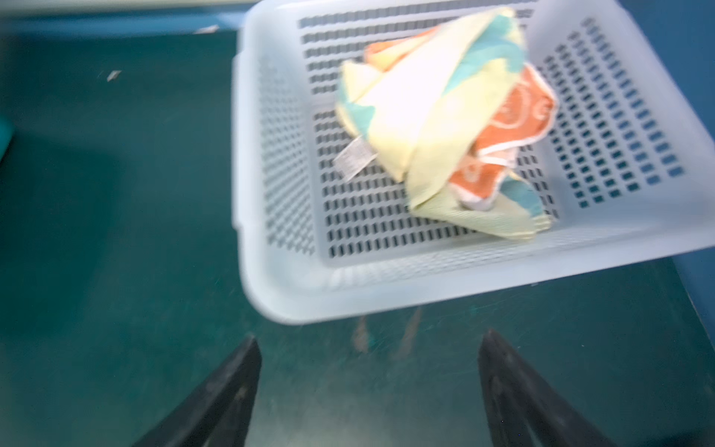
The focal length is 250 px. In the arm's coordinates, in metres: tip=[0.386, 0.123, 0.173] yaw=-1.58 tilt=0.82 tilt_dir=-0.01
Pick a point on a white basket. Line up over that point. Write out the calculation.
White basket: at (339, 255)
Going straight down, the gripper lands at: (355, 323)
Gap right in the image ≈ -0.017 m
Gap up in the image ≈ 0.061 m
Image right, in the arm's axes = (cos(yaw), sin(yaw)) = (cos(-1.58), sin(-1.58)) = (-0.009, -1.000)
Image up, in the arm's axes = (-sin(yaw), cos(yaw)) = (1.000, -0.009)
Move = gap right × image right + gap up × image up = -0.017 × (-0.009, -1.000) + 0.061 × (1.000, -0.009) = (0.061, 0.016) m
New position = tip + move = (0.386, 0.123) + (0.061, 0.016) = (0.447, 0.139) m
Distance to move = √(0.061² + 0.016²) = 0.063 m
Lined up before the move (within 0.02 m)? 0.063 ≥ 0.02, so no
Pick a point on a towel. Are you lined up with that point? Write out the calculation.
Towel: at (420, 100)
Going straight down, the gripper lands at: (355, 323)
Gap right in the image ≈ 0.058 m
Gap up in the image ≈ 0.176 m
Image right, in the arm's axes = (cos(yaw), sin(yaw)) = (cos(-1.58), sin(-1.58)) = (-0.009, -1.000)
Image up, in the arm's axes = (-sin(yaw), cos(yaw)) = (1.000, -0.009)
Move = gap right × image right + gap up × image up = 0.058 × (-0.009, -1.000) + 0.176 × (1.000, -0.009) = (0.175, -0.060) m
New position = tip + move = (0.386, 0.123) + (0.175, -0.060) = (0.561, 0.063) m
Distance to move = √(0.175² + (-0.060)²) = 0.185 m
Lined up (within 0.02 m)? 0.185 ≥ 0.02, so no
